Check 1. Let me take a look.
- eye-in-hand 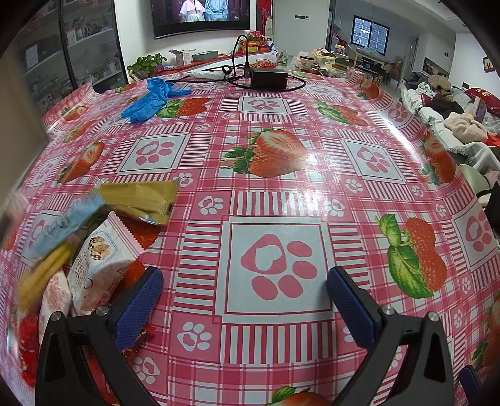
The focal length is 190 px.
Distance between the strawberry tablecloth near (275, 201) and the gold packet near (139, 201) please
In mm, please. 103
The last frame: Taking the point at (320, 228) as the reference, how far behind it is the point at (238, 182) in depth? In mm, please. 27
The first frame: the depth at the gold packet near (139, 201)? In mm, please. 128
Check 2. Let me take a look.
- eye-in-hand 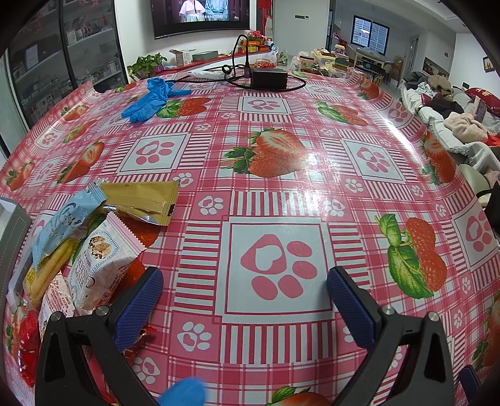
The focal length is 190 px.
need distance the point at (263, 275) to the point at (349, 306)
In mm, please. 53
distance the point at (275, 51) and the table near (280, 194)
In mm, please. 3732
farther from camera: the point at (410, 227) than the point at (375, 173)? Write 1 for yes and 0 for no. 0
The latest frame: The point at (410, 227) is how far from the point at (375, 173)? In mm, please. 70
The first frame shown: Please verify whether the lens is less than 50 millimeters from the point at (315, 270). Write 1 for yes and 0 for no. 0
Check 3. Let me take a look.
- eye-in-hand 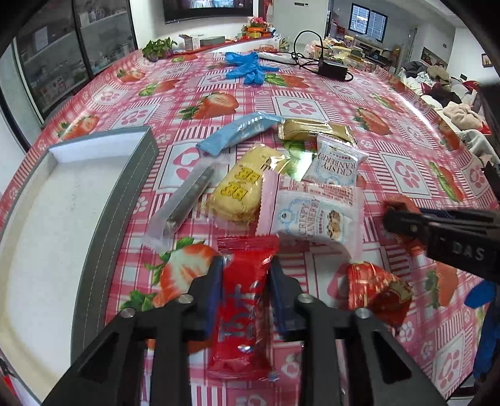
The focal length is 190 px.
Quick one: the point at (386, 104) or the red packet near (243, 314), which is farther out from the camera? point at (386, 104)
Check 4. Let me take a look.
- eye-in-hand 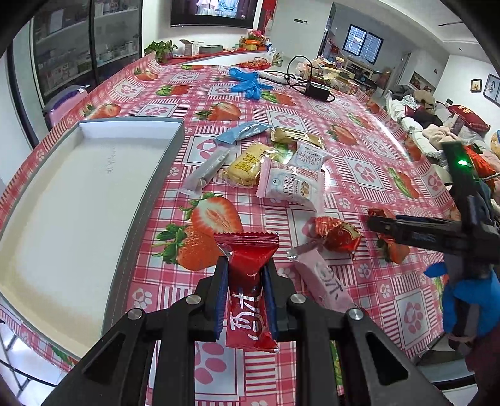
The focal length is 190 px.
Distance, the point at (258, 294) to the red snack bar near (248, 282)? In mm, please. 9
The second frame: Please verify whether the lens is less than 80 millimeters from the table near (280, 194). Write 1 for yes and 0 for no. 0
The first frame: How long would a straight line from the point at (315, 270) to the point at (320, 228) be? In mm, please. 33
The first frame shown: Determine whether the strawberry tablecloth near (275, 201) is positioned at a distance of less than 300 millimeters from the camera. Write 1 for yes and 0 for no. 1
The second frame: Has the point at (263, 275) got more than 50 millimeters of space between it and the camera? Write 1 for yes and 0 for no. 1
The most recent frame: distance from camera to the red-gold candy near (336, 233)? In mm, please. 175
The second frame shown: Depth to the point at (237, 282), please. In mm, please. 106
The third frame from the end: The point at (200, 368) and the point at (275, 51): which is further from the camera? point at (275, 51)
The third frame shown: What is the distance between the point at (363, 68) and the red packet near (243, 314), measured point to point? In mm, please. 1365
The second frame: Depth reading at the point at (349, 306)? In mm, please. 74
